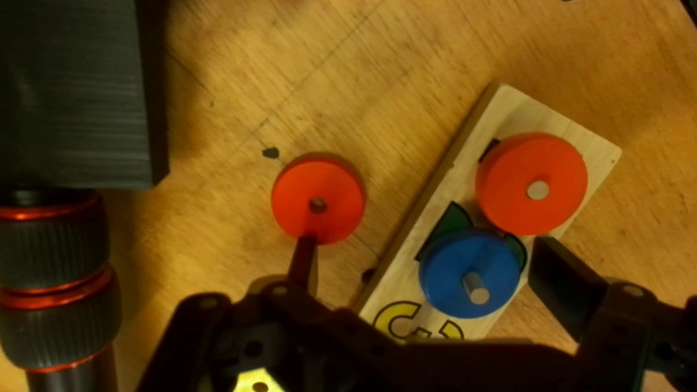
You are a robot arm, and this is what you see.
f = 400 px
Depth to the surface at x=80, y=281, please. Give it in centimeters. -> 13.2
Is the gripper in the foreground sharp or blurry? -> Blurry
depth from camera for the surface at x=23, y=336
Give it in centimeters. -> 12.7
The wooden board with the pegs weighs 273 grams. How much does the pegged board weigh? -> 273 grams
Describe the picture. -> A dark gripper reaches over a wooden table with a loose red disc and a wooden board holding a red disc and a blue disc on pegs.
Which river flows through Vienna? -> The Danube flows through Vienna.
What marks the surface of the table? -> It has wood grain with a few thin dark lines and small dark spots.
Quick one: the surface at x=481, y=168 nearer the lens than the surface at x=506, y=348? Return a boolean. -> false
the depth at the point seen at x=523, y=111, in centimeters? -> 13.8
